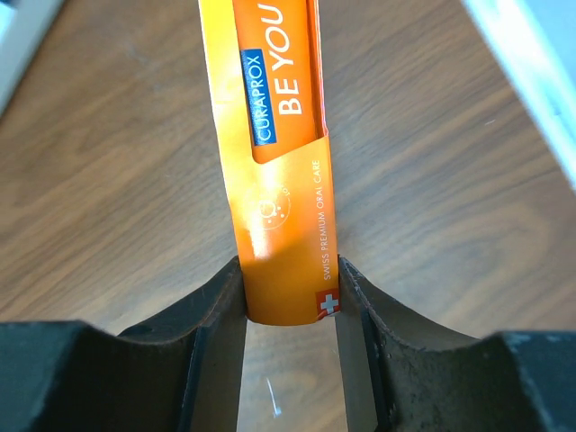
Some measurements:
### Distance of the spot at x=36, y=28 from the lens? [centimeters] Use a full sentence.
The spot at x=36, y=28 appears at a camera distance of 21.1 centimeters.

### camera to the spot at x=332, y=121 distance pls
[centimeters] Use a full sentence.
Relative to the camera, the spot at x=332, y=121 sits at a depth of 22.2 centimeters.

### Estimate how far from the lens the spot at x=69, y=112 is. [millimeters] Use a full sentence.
The spot at x=69, y=112 has a depth from the camera of 230 millimeters.

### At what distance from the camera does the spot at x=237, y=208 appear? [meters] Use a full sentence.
The spot at x=237, y=208 sits 0.124 meters from the camera.

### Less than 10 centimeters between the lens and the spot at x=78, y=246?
No.

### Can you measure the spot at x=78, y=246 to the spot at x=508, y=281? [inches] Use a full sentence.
A string stretched from the spot at x=78, y=246 to the spot at x=508, y=281 would measure 11.0 inches.

